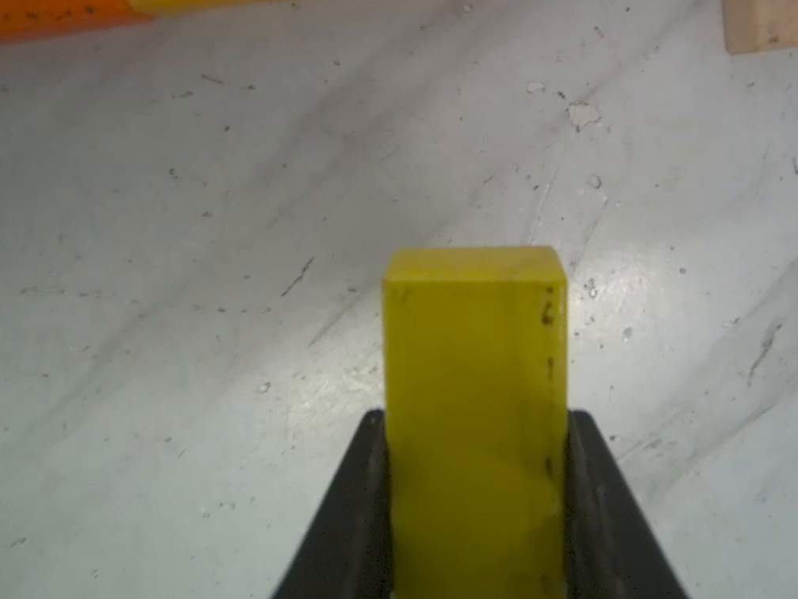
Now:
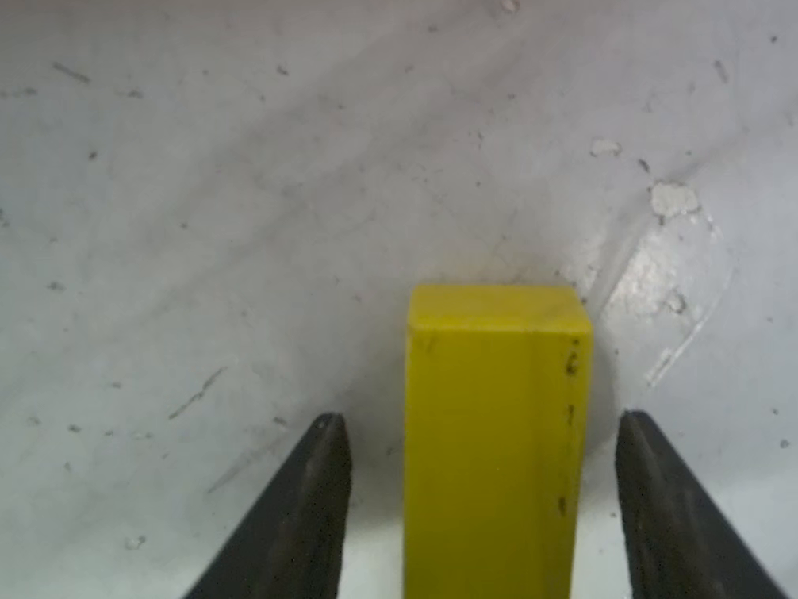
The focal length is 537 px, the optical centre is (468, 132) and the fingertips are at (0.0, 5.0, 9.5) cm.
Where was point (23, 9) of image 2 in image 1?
[184, 44]
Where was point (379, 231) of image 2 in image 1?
[403, 155]
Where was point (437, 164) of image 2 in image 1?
[435, 109]
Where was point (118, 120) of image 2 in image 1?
[241, 105]
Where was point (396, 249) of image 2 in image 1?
[415, 166]
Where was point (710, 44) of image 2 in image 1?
[590, 17]
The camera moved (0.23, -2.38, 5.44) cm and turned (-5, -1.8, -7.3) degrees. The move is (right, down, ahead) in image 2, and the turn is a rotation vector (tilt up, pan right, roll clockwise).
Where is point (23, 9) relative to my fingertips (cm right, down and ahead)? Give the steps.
In image 1: (184, 44)
Lens distortion: small
With the camera's turn undone = (184, 44) rotated by (5, 1.8, 7.3) degrees = (216, -38)
Shift in x = 216 - 23 = 193 px
Pixels from centre = 216 - 468 = -252 px
Depth = (focal length * move right - pixels from centre * move ahead) / shift = (537 * 0.23 - (-252) * 5.44) / 193 = (123.51 - (-1370.88)) / 193 = 1494.39 / 193 = 7.7 cm
Right of the camera = (x - centre x) * depth / focal length = (23 - 468) * 7.7 / 537 = -6.4 cm
Down from the camera = (y - centre y) * depth / focal length = (9 - 132) * 7.7 / 537 = -1.8 cm
Offset = (right, down, depth) - fingertips = (-6.4, -1.8, 7.7) - (0.0, 5.0, 9.5) = (-6.4, -6.8, -1.8) cm
Is that point where the fingertips would close? no
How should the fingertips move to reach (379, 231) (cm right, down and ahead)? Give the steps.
In image 1: (403, 155)
Lens distortion: small
With the camera's turn undone = (403, 155) rotated by (5, 1.8, 7.3) degrees = (421, 101)
Shift in y = 101 - 231 = -130 px
Pixels from centre = 101 - 132 = -31 px
Depth = (focal length * move down - pixels from centre * move ahead) / shift = (537 * (-2.38) - (-31) * 5.44) / (-130) = (-1278.06 - (-168.64)) / (-130) = -1109.42 / (-130) = 8.5 cm
Right of the camera = (x - centre x) * depth / focal length = (379 - 468) * 8.5 / 537 = -1.4 cm
Down from the camera = (y - centre y) * depth / focal length = (231 - 132) * 8.5 / 537 = 1.6 cm
Offset = (right, down, depth) - fingertips = (-1.4, 1.6, 8.5) - (0.0, 5.0, 9.5) = (-1.4, -3.4, -1.0) cm
Is that point where the fingertips would close? no
